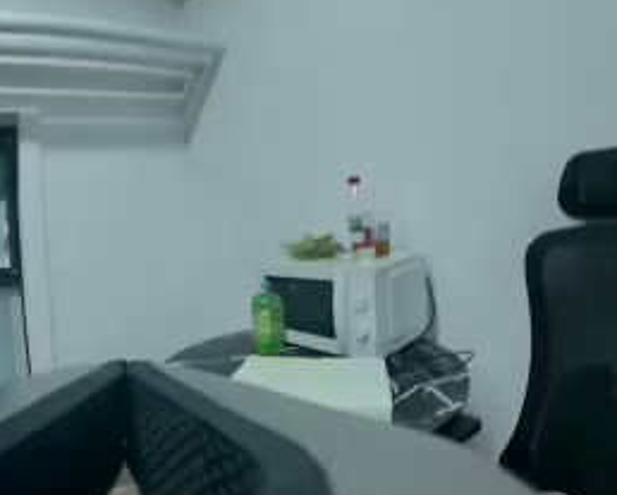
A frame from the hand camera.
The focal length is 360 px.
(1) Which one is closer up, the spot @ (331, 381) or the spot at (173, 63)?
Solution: spot @ (331, 381)
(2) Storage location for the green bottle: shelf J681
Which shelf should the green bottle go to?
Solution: Shelf J681
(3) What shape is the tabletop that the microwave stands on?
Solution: Round
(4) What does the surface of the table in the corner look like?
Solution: Black with white marble-like veins
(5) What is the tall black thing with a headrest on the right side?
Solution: It is an office chair with a mesh back.
